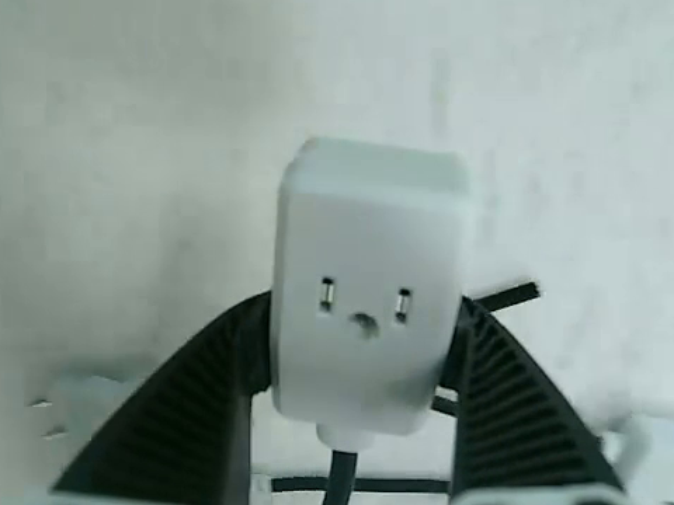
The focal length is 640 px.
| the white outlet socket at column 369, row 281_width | 0.034 m |
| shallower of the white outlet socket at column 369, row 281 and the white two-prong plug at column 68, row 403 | the white outlet socket |
